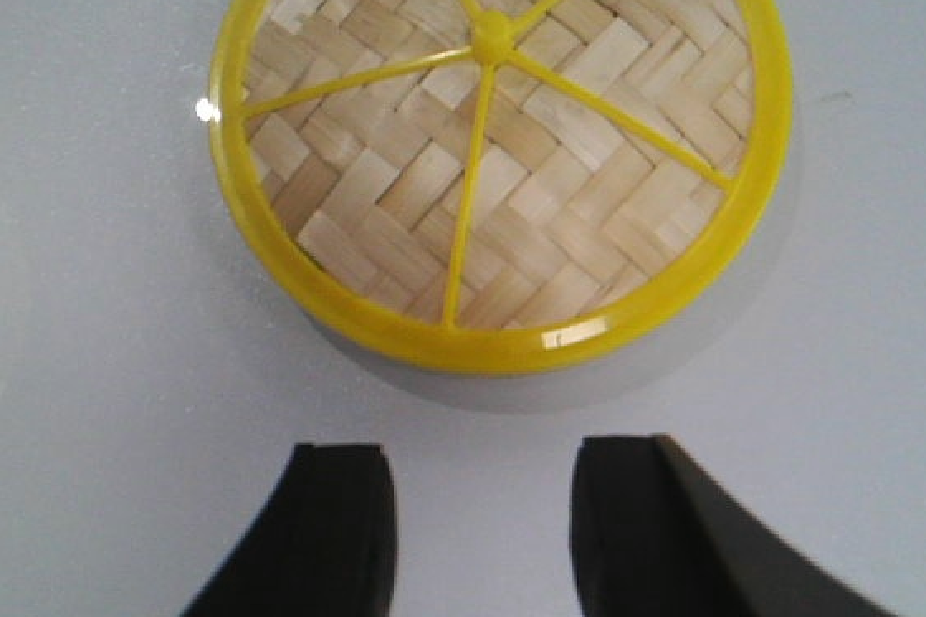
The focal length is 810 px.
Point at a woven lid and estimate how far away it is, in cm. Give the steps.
Pixel: (501, 126)
Edge pixels: (214, 137), (784, 137)
Size in pixels = 784 - 214 = 570 px
Physical size: about 21.3 cm
Distance = focal length * physical size / size in pixels = 810 * 21.3 / 570 = 30.3 cm
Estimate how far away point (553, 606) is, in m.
0.28
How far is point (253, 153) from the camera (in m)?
0.31
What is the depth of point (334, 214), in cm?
29.4
